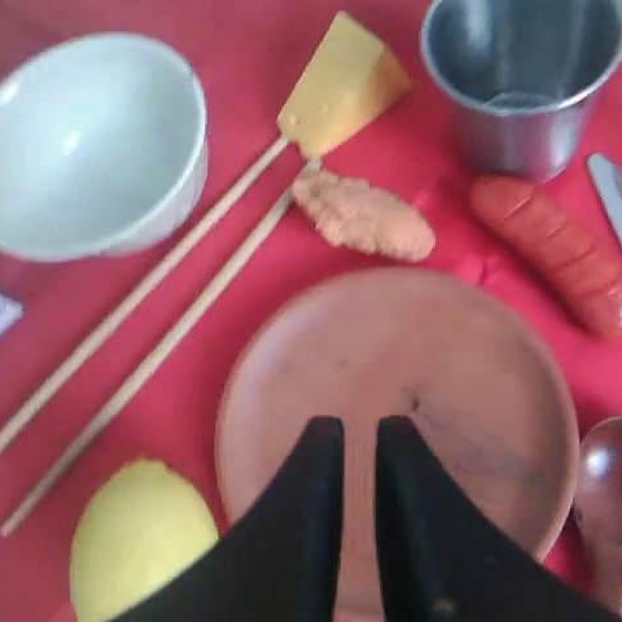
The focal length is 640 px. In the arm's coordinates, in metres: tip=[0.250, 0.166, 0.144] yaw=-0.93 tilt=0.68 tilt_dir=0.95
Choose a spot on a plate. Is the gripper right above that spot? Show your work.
Plate: pixel (398, 390)
Going straight down, the gripper lands at: (441, 471)
Gap right in the image ≈ -0.018 m
Gap up in the image ≈ 0.033 m
Image right, in the arm's axes = (cos(yaw), sin(yaw)) = (cos(-0.93), sin(-0.93)) = (0.598, -0.802)
Image up, in the arm's axes = (-sin(yaw), cos(yaw)) = (0.802, 0.598)
Move = gap right × image right + gap up × image up = -0.018 × (0.598, -0.802) + 0.033 × (0.802, 0.598) = (0.016, 0.034) m
New position = tip + move = (0.250, 0.166) + (0.016, 0.034) = (0.266, 0.200) m
Length of the move = √(0.016² + 0.034²) = 0.038 m
Lined up (within 0.02 m)? 0.038 ≥ 0.02, so no
